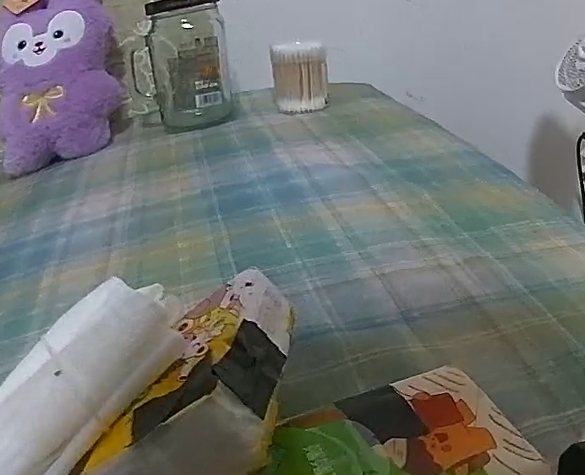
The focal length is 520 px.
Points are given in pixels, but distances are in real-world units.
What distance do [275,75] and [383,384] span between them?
1.359ft

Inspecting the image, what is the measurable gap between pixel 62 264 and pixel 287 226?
0.14 metres

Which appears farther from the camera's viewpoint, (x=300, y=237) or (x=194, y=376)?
(x=300, y=237)

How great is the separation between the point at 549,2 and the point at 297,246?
62.1 cm

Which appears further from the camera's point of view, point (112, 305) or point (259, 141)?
point (259, 141)

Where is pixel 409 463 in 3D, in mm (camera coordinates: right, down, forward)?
(29, 55, 118)

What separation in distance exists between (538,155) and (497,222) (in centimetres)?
54.9

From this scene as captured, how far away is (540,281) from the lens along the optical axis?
225 millimetres

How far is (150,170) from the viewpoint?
0.42 metres

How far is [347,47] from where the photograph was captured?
2.046 feet

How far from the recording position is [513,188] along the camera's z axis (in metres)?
0.32

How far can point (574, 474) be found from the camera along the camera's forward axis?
93 millimetres

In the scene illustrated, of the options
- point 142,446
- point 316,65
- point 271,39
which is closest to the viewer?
point 142,446

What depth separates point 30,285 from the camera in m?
0.28

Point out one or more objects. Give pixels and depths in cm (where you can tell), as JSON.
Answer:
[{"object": "white folded cloth", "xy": [57, 393], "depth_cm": 12.9}, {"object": "glass jar", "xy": [193, 63]}, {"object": "cotton-swab cup", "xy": [300, 79], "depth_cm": 51.3}, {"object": "yellow-black tissue pack", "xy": [201, 435], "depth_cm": 11.1}, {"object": "purple plush", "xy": [53, 76], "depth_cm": 46.6}]

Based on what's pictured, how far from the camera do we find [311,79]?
51.5 cm

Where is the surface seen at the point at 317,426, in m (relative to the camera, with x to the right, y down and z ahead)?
(0.007, 0.050, 0.133)

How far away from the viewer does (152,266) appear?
272mm
